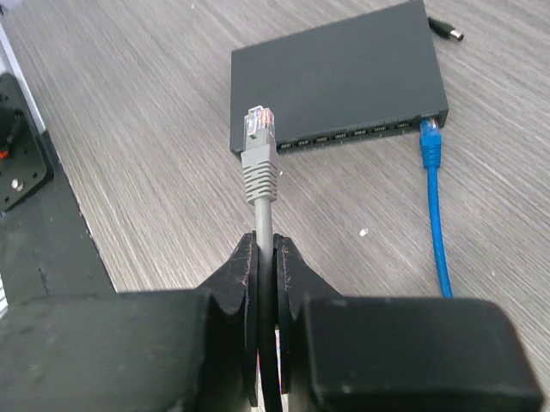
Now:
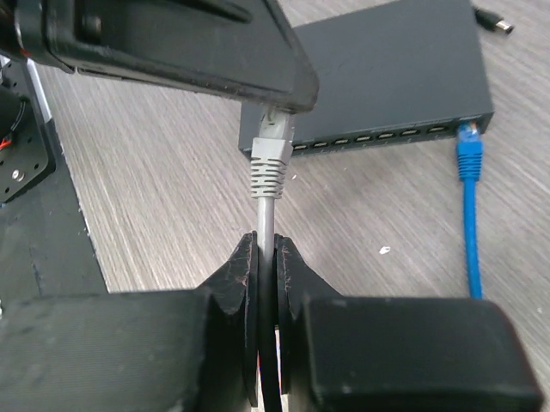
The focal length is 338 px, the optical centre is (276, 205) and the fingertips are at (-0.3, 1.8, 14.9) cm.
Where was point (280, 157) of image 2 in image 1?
[269, 159]
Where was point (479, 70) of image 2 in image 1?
[435, 73]
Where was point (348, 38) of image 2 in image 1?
[322, 48]
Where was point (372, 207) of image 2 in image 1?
[351, 195]
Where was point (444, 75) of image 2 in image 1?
[406, 78]
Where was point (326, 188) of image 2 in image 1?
[310, 181]
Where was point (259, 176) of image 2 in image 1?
[252, 180]
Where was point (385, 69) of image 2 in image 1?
[356, 75]
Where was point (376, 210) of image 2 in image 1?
[355, 198]
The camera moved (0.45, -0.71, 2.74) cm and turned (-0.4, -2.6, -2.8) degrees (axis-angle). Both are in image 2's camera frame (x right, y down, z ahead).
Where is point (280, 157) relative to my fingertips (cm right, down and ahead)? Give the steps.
Match in image 1: (269, 159)
Lens distortion: too large to triangulate
Depth by eye ≈ 12.7 cm
Right of the camera = (x − centre x) × depth ÷ focal length = (280 − 276) × 12.7 ÷ 338 = 0.2 cm
Down from the camera = (y − centre y) × depth ÷ focal length = (157 − 205) × 12.7 ÷ 338 = -1.8 cm
From the fingertips = (right, down, depth) − fingertips = (0.2, -1.8, 12.7) − (-0.3, 1.8, 14.9) = (0.5, -3.6, -2.2) cm
If I closed now, would that point be between the fingertips? no
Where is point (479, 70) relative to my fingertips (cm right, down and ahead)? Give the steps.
Match in image 1: (435, 73)
Lens distortion: small
Corrected for the turn = (435, 73) rotated by (0.4, 2.6, 2.8) degrees = (461, 76)
Parallax in x = 461 − 479 = -18 px
Pixels from centre = 461 − 276 = 185 px
Depth = (focal length × move right − pixels from centre × move ahead) ÷ parallax = (338 × 0.45 − 185 × 2.74) ÷ (-18) = (152.1 − 506.9) ÷ (-18) = -354.8 ÷ (-18) = 19.7 cm
Right of the camera ≈ 12.0 cm
Down from the camera ≈ -8.0 cm
From the fingertips = (right, down, depth) − fingertips = (12.0, -8.0, 19.7) − (-0.3, 1.8, 14.9) = (12.3, -9.8, 4.8) cm
If I closed now, would that point be between the fingertips? no
